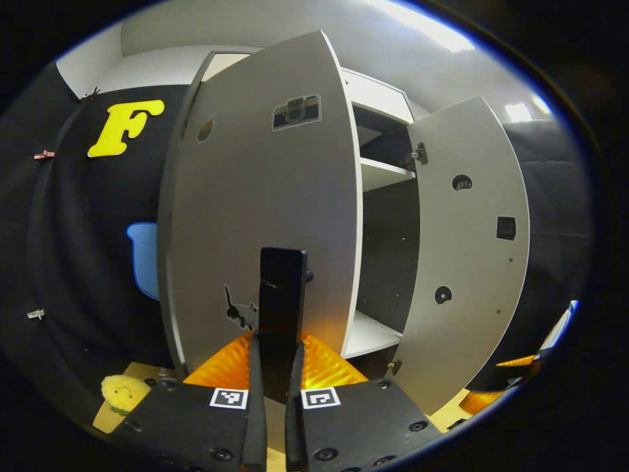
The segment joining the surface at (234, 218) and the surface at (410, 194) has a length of 39.8 centimeters.
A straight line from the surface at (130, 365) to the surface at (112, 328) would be 21.1 centimeters long.
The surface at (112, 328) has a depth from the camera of 36.6 centimeters.
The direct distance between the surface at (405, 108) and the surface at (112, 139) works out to 86.4 centimeters.
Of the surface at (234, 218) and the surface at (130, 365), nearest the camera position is the surface at (234, 218).
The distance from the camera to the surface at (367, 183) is 51.3 centimeters.
